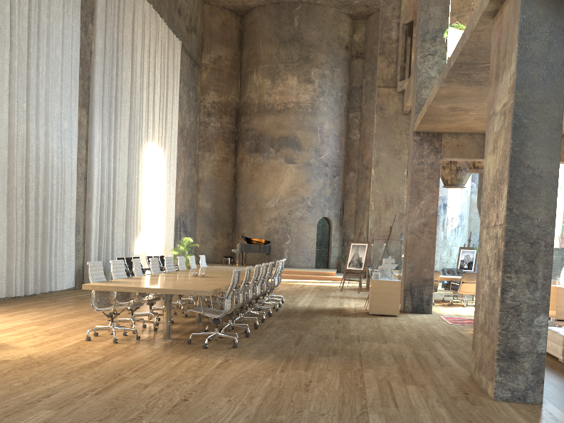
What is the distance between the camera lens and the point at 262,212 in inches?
1082

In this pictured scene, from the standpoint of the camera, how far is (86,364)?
255 inches

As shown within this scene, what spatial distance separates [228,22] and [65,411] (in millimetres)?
26158

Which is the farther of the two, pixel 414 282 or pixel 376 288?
pixel 414 282

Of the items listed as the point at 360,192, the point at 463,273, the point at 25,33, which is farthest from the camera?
the point at 360,192

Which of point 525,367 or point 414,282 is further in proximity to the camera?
point 414,282

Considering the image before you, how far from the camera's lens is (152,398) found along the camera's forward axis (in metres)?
5.21

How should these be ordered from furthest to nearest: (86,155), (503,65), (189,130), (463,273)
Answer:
(189,130) → (86,155) → (463,273) → (503,65)

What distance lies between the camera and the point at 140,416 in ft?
15.3

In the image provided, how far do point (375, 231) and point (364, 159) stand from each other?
27.8 ft

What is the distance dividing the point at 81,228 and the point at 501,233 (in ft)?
40.6

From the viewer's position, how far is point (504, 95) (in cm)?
614

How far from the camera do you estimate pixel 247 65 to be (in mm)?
28704

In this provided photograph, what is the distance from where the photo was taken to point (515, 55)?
582 cm

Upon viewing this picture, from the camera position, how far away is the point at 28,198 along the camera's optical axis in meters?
13.0

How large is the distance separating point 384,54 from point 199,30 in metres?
9.97

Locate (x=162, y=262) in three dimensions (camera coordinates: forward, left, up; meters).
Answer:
(19.59, 3.76, -1.60)

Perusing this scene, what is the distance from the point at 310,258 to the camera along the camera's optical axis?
27.2m

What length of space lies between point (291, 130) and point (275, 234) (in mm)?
4489

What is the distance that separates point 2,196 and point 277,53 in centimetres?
1765

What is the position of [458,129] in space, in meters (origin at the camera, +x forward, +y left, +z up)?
(13.06, -3.61, 1.65)

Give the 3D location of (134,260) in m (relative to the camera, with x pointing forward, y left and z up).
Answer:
(9.82, 2.31, -0.78)

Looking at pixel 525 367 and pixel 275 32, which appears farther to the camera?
pixel 275 32
